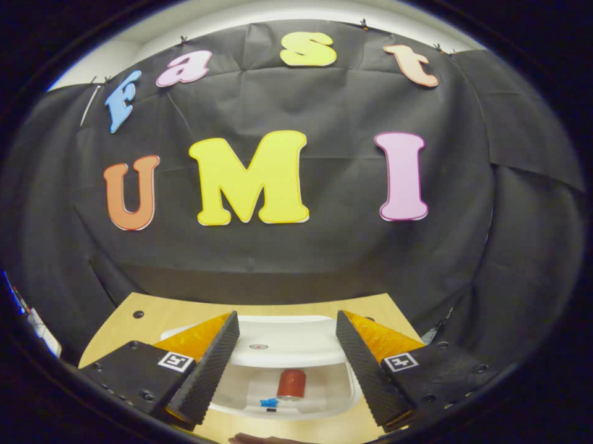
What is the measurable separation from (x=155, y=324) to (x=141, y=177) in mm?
605

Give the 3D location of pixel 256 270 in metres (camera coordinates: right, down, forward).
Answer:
(-0.128, 0.177, 0.612)

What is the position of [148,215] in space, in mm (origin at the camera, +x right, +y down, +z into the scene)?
(-515, -31, 551)

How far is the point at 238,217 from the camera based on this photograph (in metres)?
0.575

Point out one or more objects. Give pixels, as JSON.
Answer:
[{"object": "small blue scrap", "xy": [269, 402]}, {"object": "red pop can", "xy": [291, 383]}]

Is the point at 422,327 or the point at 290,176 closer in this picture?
the point at 290,176

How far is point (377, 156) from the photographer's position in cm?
51.5

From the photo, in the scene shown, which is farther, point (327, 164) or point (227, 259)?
point (227, 259)

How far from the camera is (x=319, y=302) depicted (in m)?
0.689

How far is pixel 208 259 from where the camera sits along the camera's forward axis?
1.980ft

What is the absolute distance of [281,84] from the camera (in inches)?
18.29

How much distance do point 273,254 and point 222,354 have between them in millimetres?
514

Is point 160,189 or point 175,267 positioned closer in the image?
point 160,189

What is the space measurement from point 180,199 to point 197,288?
375 mm

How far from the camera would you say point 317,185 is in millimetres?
550

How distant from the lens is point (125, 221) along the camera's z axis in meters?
0.540

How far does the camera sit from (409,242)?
58.6 centimetres

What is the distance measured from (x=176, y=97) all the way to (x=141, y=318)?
931mm
